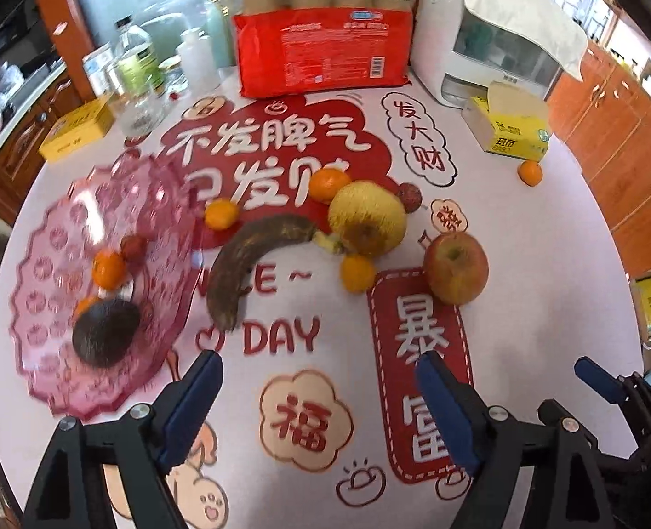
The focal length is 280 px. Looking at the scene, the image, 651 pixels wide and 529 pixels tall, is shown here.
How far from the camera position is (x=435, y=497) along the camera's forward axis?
18.4cm

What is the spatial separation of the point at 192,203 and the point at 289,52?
28.4cm

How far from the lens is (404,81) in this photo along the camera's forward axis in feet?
1.403

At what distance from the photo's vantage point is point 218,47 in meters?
0.432

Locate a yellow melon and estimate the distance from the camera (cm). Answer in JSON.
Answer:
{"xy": [366, 223], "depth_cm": 23.3}

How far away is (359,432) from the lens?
8.39 inches

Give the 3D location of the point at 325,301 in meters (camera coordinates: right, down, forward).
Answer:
(0.000, 0.035, 0.262)

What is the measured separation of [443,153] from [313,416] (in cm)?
37.1

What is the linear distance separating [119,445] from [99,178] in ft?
1.078

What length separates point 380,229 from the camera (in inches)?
9.18

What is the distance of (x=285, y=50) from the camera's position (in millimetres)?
321

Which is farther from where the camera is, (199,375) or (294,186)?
(294,186)

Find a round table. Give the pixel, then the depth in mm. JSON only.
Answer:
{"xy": [547, 289], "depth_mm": 279}

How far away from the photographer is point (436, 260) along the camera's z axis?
237 mm

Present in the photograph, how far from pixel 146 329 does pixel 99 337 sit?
5.7cm

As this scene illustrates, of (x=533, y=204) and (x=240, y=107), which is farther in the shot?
(x=240, y=107)

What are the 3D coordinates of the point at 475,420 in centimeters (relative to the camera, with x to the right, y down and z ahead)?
(4.5, 4.5, 6.6)

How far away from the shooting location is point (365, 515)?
0.177 meters

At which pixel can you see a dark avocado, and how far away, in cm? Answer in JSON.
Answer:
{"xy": [105, 330], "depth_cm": 18.3}

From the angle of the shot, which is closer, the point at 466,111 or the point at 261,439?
the point at 261,439

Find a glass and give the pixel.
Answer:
[135,105]
